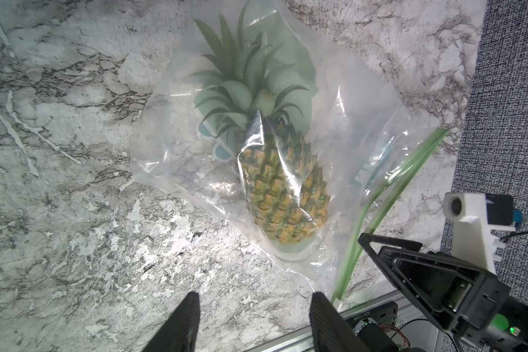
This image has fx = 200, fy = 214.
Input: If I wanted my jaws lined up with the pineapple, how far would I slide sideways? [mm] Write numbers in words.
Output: Twenty-nine millimetres to the right
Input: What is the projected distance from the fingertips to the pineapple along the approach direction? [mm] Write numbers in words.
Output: One hundred twenty-six millimetres
